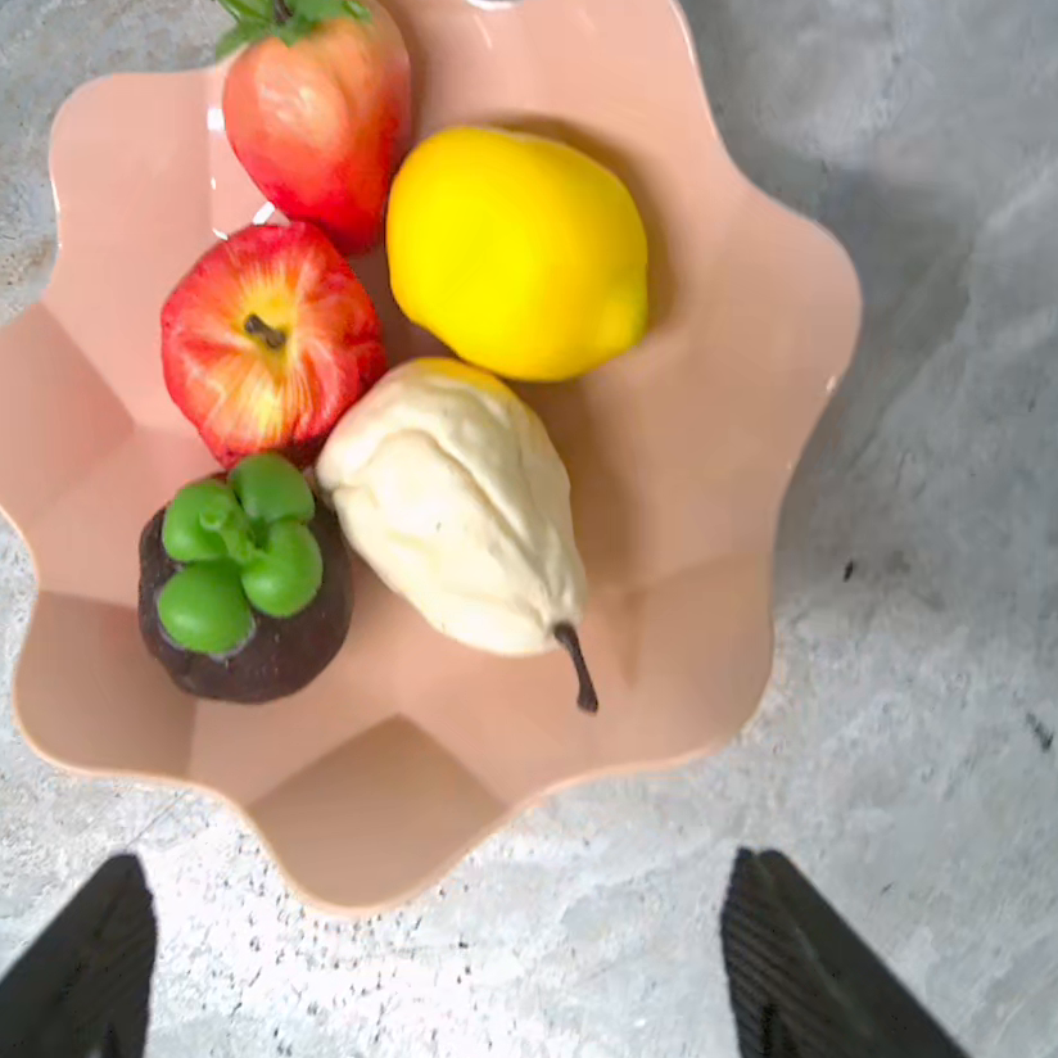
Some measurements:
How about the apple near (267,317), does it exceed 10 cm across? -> no
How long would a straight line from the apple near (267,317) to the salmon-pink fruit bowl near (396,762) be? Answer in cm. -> approximately 11.7 cm
